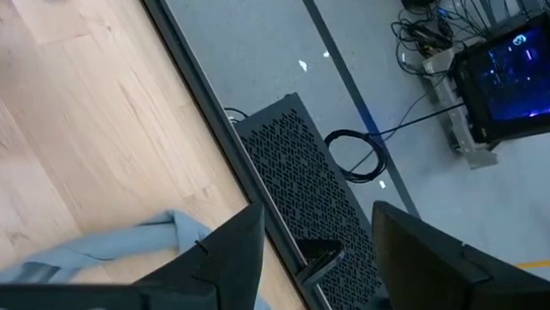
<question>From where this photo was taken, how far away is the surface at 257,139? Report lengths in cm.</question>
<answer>73.5 cm</answer>
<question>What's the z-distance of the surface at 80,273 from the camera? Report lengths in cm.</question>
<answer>30.0 cm</answer>
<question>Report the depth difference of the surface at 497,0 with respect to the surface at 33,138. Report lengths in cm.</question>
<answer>183.9 cm</answer>
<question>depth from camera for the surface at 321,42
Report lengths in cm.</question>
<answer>170.6 cm</answer>
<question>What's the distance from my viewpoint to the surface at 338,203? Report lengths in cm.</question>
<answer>81.2 cm</answer>
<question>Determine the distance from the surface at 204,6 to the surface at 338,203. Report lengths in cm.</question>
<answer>106.6 cm</answer>
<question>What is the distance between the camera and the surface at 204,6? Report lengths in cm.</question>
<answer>141.3 cm</answer>
